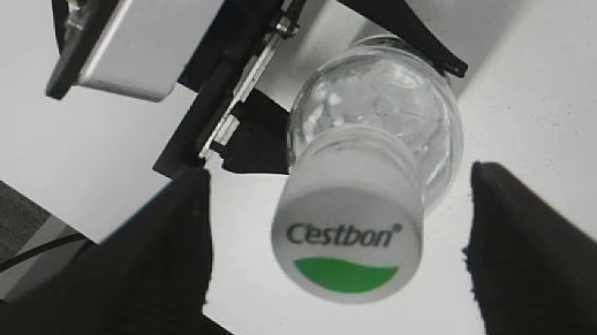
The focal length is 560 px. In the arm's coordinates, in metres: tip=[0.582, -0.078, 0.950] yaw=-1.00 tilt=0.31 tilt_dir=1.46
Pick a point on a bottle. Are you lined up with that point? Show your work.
Bottle: at (375, 136)
Going straight down, the gripper lands at: (340, 211)
Offset right in the image ≈ 0.004 m
Offset up in the image ≈ 0.013 m
Image right, in the arm's axes = (cos(yaw), sin(yaw)) = (cos(-1.00), sin(-1.00)) = (0.540, -0.841)
Image up, in the arm's axes = (-sin(yaw), cos(yaw)) = (0.841, 0.540)
Move = offset right · image right + offset up · image up = 0.004 · (0.540, -0.841) + 0.013 · (0.841, 0.540) = (0.013, 0.004) m
Goal = tip + move = (0.582, -0.078) + (0.013, 0.004) = (0.595, -0.074) m
Length of the move = √(0.013² + 0.004²) = 0.014 m
Lined up (within 0.02 m)? 0.014 < 0.02, so yes
